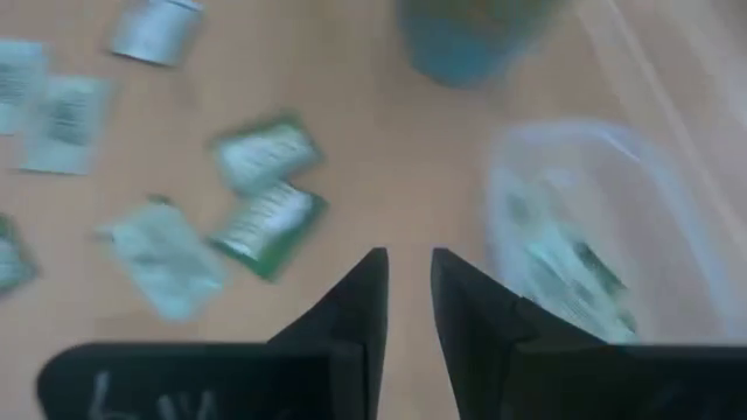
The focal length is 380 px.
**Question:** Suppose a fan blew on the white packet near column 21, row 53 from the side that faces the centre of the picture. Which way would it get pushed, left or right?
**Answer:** left

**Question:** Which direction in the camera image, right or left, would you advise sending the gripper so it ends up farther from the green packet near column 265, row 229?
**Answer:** right

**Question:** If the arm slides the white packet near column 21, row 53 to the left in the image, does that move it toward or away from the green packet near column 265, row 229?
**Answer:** away from

